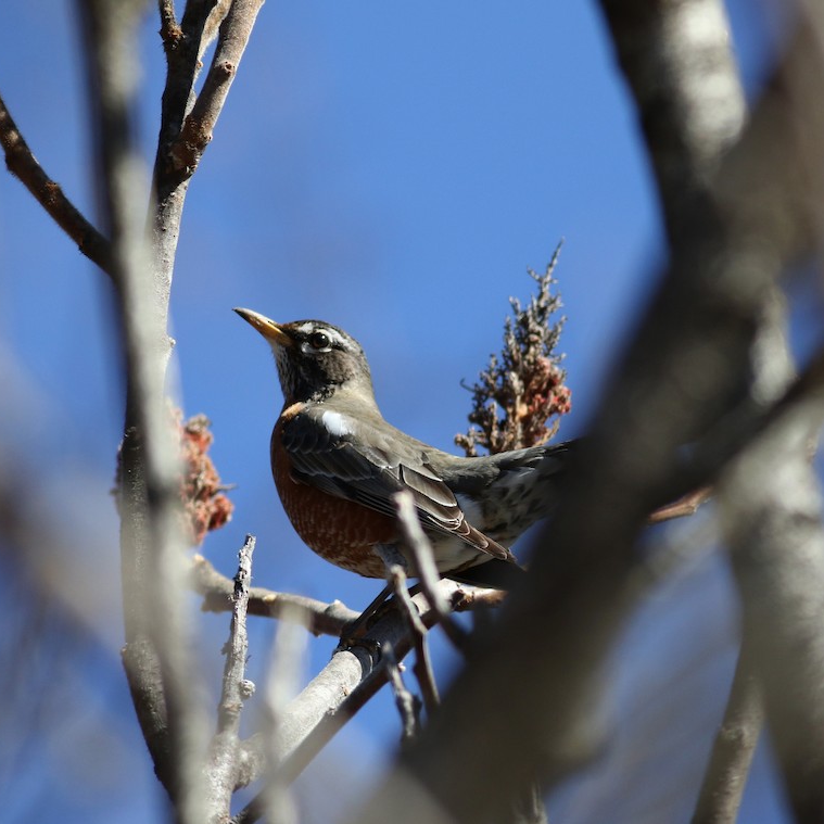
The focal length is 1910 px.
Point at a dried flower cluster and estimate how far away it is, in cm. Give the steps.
Location: (522, 378)
Edges: (494, 454), (561, 245)
Apparent size = √((561 - 494)² + (454 - 245)²) = 219 px
Actual size ≈ 9.6 cm
Depth = focal length × actual size / apparent size = 1910 × 9.6 / 219 = 83.7 cm
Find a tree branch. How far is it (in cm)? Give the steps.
Location: (270, 603)
Edges: (189, 578), (350, 623)
Apparent size = √((350 - 189)² + (623 - 578)²) = 167 px
Actual size ≈ 7.3 cm
Depth = focal length × actual size / apparent size = 1910 × 7.3 / 167 = 83.5 cm
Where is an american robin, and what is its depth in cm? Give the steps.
Location: (385, 463)
Edges: (235, 309), (519, 568)
Apparent size = √((519 - 235)² + (568 - 309)²) = 384 px
Actual size ≈ 19.5 cm
Depth = focal length × actual size / apparent size = 1910 × 19.5 / 384 = 97.0 cm
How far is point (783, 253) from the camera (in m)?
0.434
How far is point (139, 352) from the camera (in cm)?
49.2
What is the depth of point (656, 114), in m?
0.476
